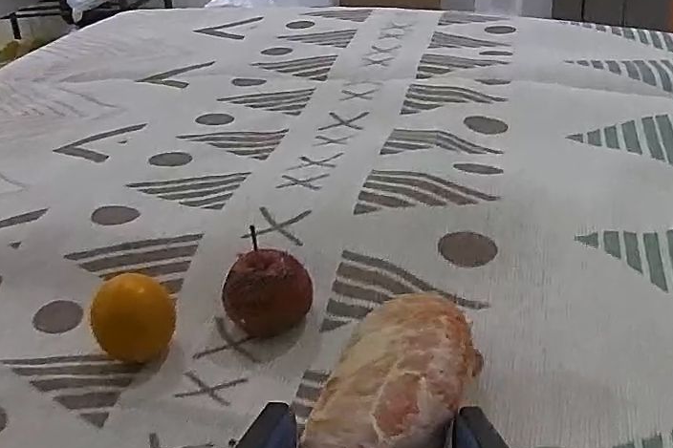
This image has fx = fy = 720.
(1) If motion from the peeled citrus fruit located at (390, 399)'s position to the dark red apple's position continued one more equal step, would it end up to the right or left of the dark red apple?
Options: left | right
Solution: left
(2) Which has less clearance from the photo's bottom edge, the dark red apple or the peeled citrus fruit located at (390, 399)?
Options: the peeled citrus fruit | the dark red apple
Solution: the peeled citrus fruit
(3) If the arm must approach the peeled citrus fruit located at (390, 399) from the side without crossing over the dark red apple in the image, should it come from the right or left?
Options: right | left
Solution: right
